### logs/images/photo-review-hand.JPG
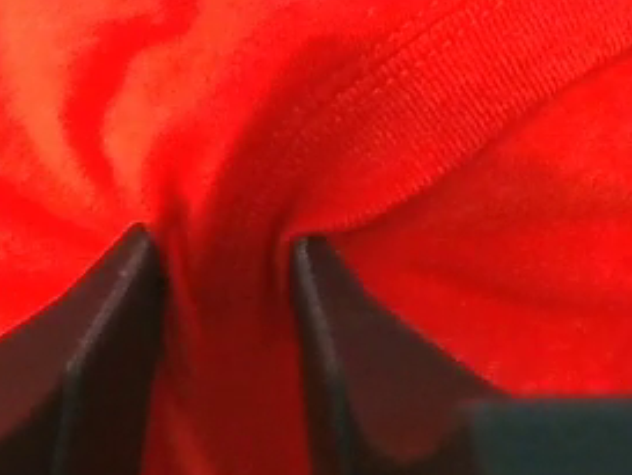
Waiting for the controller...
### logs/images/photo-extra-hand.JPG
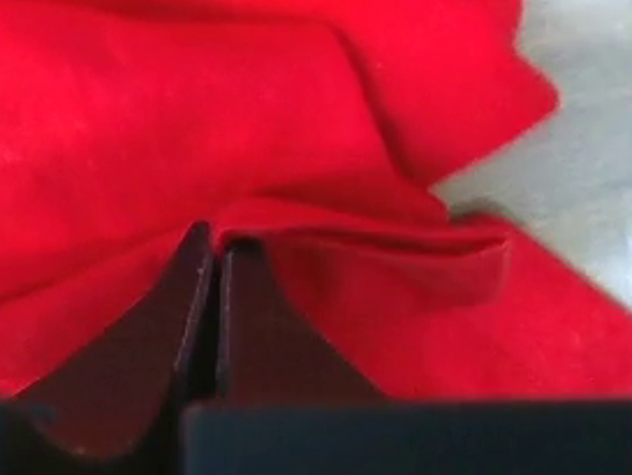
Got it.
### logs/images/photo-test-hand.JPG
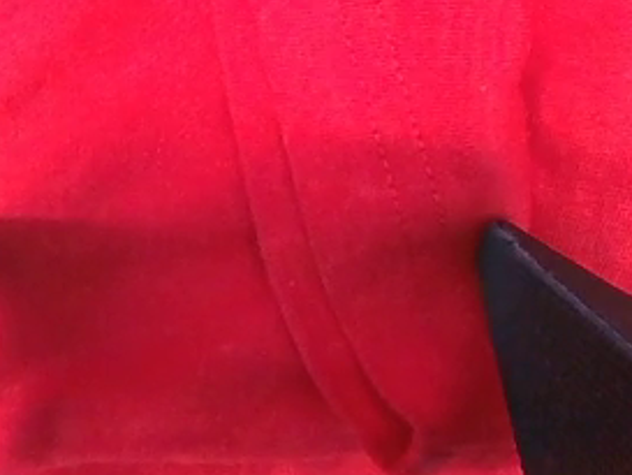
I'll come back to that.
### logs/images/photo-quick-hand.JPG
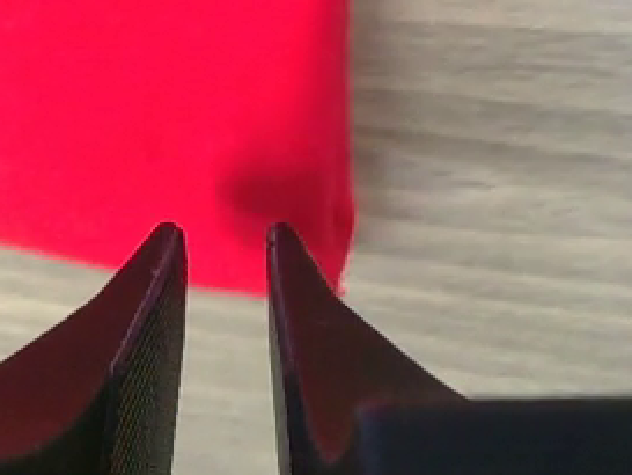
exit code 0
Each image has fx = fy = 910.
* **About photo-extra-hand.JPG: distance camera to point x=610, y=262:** 17.6 cm
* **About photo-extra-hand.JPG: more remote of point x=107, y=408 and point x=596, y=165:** point x=596, y=165
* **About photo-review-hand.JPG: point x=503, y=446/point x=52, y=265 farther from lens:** point x=52, y=265
